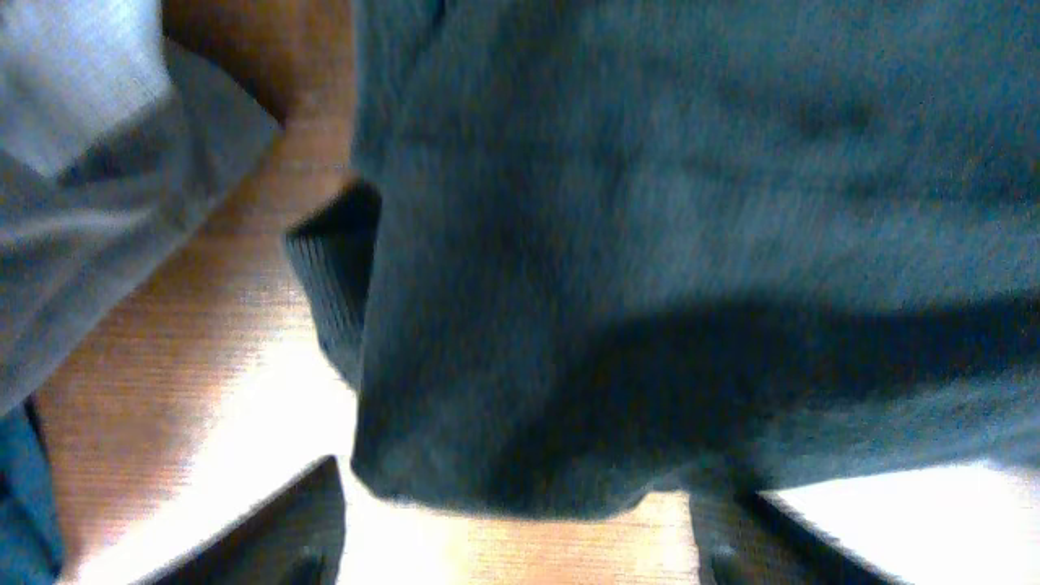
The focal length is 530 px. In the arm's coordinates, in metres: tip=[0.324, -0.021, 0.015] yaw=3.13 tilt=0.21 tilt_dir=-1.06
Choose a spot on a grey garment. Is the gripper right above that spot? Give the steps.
Grey garment: at (95, 225)
Spot straight below the gripper: (516, 480)
Gap right in the picture ≈ -0.054 m
Gap up in the picture ≈ 0.047 m
Picture right, in the arm's axes = (cos(yaw), sin(yaw)) = (cos(3.13), sin(3.13)) = (-1.000, 0.012)
Picture up, in the arm's axes = (-sin(yaw), cos(yaw)) = (-0.012, -1.000)
Move = gap right × picture right + gap up × picture up = -0.054 × (-1.000, 0.012) + 0.047 × (-0.012, -1.000) = (0.053, -0.048) m
Goal = tip + move = (0.324, -0.021) + (0.053, -0.048) = (0.377, -0.069) m
Distance to move = √(0.053² + (-0.048)²) = 0.072 m
Lined up (within 0.02 m)? 0.072 ≥ 0.02, so no
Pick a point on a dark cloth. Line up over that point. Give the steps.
Dark cloth: at (691, 210)
Spot straight below the gripper: (516, 480)
Gap right in the picture ≈ 0.026 m
Gap up in the picture ≈ 0.048 m
Picture right, in the arm's axes = (cos(yaw), sin(yaw)) = (cos(3.13), sin(3.13)) = (-1.000, 0.012)
Picture up, in the arm's axes = (-sin(yaw), cos(yaw)) = (-0.012, -1.000)
Move = gap right × picture right + gap up × picture up = 0.026 × (-1.000, 0.012) + 0.048 × (-0.012, -1.000) = (-0.027, -0.048) m
Goal = tip + move = (0.324, -0.021) + (-0.027, -0.048) = (0.297, -0.069) m
Distance to move = √((-0.027)² + (-0.048)²) = 0.055 m
Lined up before moving (within 0.02 m)? 0.055 ≥ 0.02, so no
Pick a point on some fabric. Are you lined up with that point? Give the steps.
Fabric: at (30, 537)
Spot straight below the gripper: (516, 480)
Gap right in the picture ≈ -0.127 m
Gap up in the picture ≈ -0.039 m
Picture right, in the arm's axes = (cos(yaw), sin(yaw)) = (cos(3.13), sin(3.13)) = (-1.000, 0.012)
Picture up, in the arm's axes = (-sin(yaw), cos(yaw)) = (-0.012, -1.000)
Move = gap right × picture right + gap up × picture up = -0.127 × (-1.000, 0.012) + (-0.039) × (-0.012, -1.000) = (0.127, 0.037) m
Goal = tip + move = (0.324, -0.021) + (0.127, 0.037) = (0.451, 0.016) m
Distance to move = √(0.127² + 0.037²) = 0.132 m
Lined up (within 0.02 m)? 0.132 ≥ 0.02, so no
